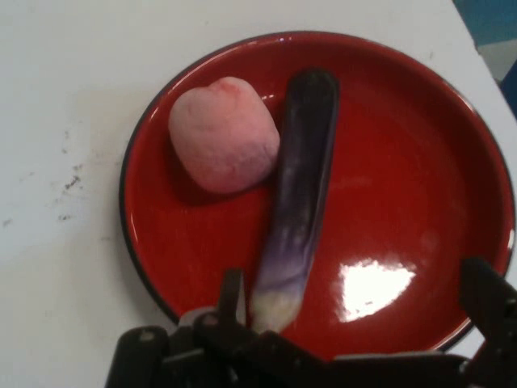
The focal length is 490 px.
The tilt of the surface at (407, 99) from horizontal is 49°.
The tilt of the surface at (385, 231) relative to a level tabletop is 2°.
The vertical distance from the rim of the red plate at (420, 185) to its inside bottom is 3.2 centimetres.
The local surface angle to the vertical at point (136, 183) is 31°.
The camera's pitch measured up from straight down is 28°.
